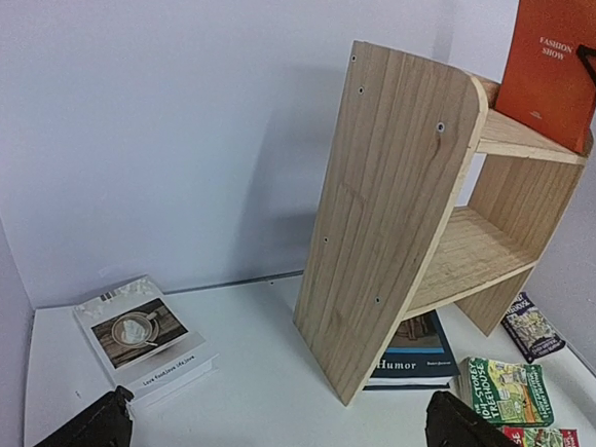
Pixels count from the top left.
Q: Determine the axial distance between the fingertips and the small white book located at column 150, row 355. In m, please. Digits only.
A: 0.295
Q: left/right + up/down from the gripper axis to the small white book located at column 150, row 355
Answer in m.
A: left 0.196, down 0.276
